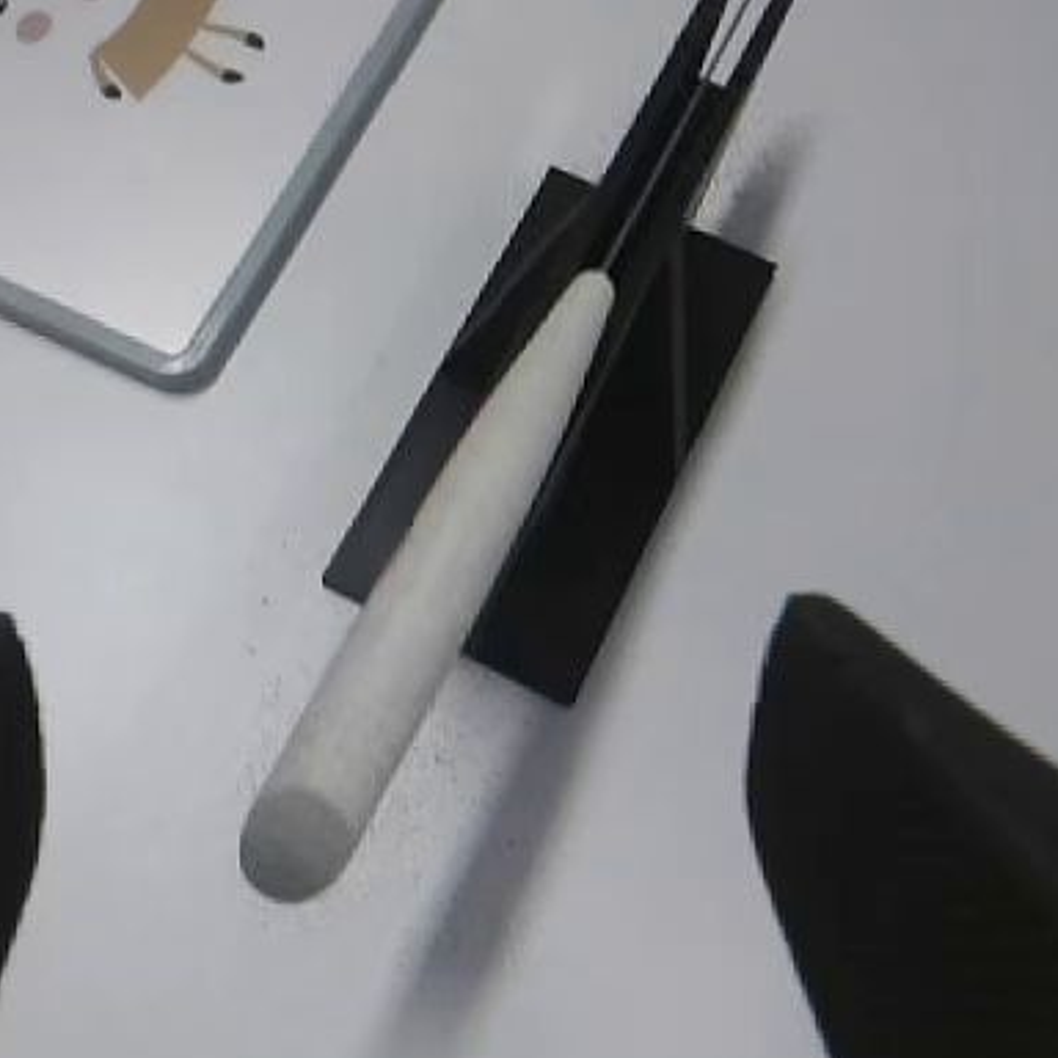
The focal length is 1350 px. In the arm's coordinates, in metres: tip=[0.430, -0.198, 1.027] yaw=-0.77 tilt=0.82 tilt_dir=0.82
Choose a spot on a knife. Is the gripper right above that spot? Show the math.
Knife: at (453, 544)
Where the gripper would land: (411, 900)
Error right in the image ≈ 0.008 m
Error up in the image ≈ 0.051 m
Image right, in the arm's axes = (cos(yaw), sin(yaw)) = (cos(-0.77), sin(-0.77)) = (0.718, -0.696)
Image up, in the arm's axes = (-sin(yaw), cos(yaw)) = (0.696, 0.718)
Move = error right * image right + error up * image up = 0.008 * (0.718, -0.696) + 0.051 * (0.696, 0.718) = (0.041, 0.031) m
Target = tip + move = (0.430, -0.198) + (0.041, 0.031) = (0.471, -0.167) m
Length of the move = sqrt(0.041^2 + 0.031^2) = 0.051 m
Lined up (within 0.02 m)? 0.051 >= 0.02, so no
